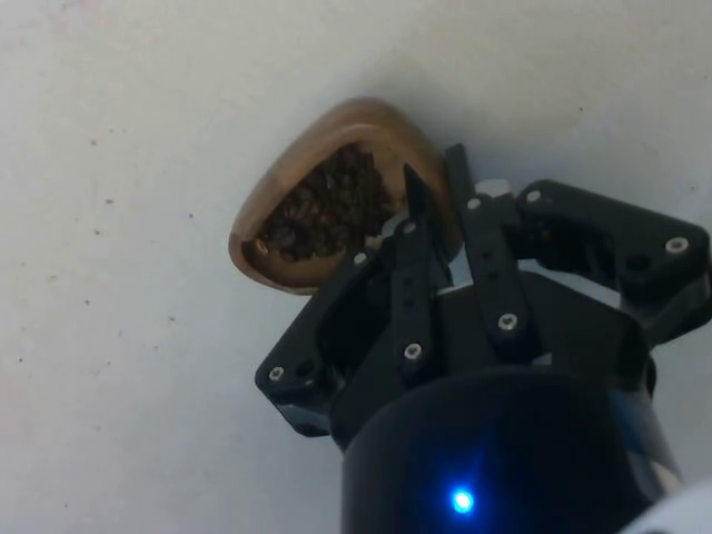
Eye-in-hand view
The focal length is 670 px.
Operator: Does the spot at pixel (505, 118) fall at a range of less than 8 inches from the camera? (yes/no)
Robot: No
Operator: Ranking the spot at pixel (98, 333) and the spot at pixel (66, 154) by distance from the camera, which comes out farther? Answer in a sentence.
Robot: The spot at pixel (98, 333), it's more distant.
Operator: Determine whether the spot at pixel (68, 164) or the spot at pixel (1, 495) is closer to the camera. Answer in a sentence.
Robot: The spot at pixel (68, 164) is nearer the lens.
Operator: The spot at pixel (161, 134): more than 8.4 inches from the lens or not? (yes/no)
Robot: Yes
